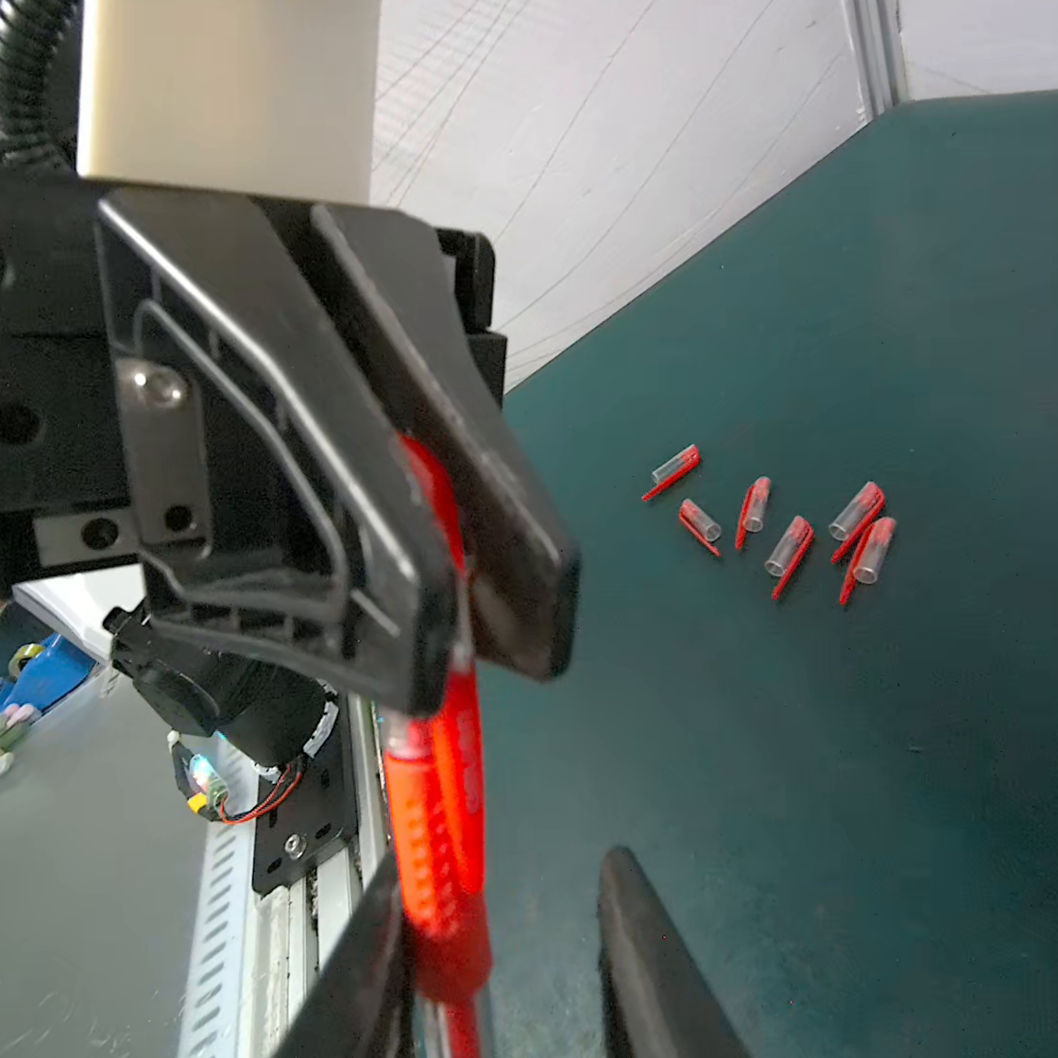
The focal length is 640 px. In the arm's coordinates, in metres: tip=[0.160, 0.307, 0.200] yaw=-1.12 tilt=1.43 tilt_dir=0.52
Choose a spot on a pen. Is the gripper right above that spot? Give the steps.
Pen: at (424, 858)
Spot straight below the gripper: (502, 890)
Offset right in the image ≈ 0.002 m
Offset up in the image ≈ -0.008 m (measured parallel to the ground, though from here the point appears above the landing spot)
Image right, in the arm's axes = (cos(yaw), sin(yaw)) = (cos(-1.12), sin(-1.12)) = (0.436, -0.900)
Image up, in the arm's axes = (-sin(yaw), cos(yaw)) = (0.900, 0.436)
Move = offset right × image right + offset up × image up = 0.002 × (0.436, -0.900) + (-0.008) × (0.900, 0.436) = (-0.006, -0.005) m
Goal = tip + move = (0.160, 0.307) + (-0.006, -0.005) = (0.154, 0.302) m
Length of the move = √((-0.006)² + (-0.005)²) = 0.008 m
Lined up (within 0.02 m)? 0.008 < 0.02, so yes
